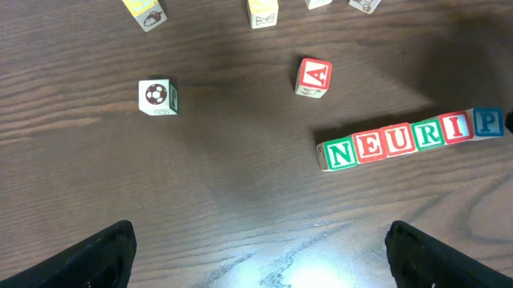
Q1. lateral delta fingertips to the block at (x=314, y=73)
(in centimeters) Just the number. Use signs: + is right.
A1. 5.6

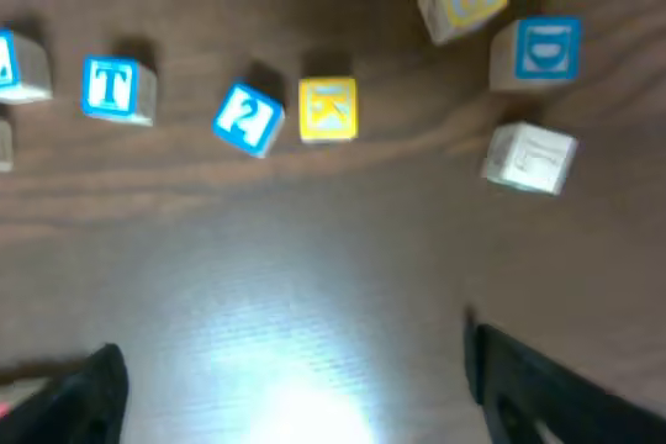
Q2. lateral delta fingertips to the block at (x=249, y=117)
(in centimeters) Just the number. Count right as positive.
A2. -2.1

